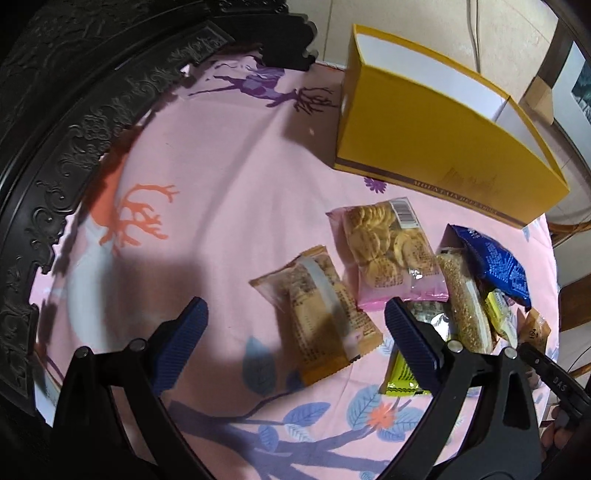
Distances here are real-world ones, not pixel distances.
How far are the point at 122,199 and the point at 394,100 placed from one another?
26.1 cm

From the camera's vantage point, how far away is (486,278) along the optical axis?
0.440 ft

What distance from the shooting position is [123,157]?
0.730 ft

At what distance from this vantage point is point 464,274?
0.486ft

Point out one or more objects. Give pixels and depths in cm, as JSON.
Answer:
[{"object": "tan wafer packet", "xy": [317, 314], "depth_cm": 14.1}, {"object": "pink biscuit pack", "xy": [388, 251], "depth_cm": 16.0}, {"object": "box", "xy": [443, 147], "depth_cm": 16.3}]

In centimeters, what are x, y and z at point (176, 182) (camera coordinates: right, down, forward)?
(-12.5, -5.5, 21.3)

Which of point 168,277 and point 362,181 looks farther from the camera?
point 362,181

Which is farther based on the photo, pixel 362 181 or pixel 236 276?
pixel 362 181

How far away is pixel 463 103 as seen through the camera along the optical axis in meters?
0.119

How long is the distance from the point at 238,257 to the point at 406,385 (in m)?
0.175

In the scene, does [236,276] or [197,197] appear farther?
[197,197]

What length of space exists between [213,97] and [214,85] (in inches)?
1.75

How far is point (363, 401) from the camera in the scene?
0.137 m

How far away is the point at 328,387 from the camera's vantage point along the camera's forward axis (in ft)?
0.469

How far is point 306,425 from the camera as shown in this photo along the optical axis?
0.127m

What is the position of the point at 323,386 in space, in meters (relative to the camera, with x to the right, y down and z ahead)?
(0.022, 0.114, 0.143)

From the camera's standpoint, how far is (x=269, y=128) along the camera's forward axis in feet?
0.826

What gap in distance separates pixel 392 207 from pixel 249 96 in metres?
0.259
